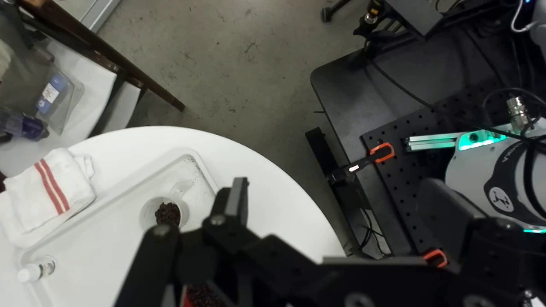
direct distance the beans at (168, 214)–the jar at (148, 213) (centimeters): 5.7
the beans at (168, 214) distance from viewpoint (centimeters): 67.2
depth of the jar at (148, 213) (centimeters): 69.3
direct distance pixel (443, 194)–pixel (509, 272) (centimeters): 5.6
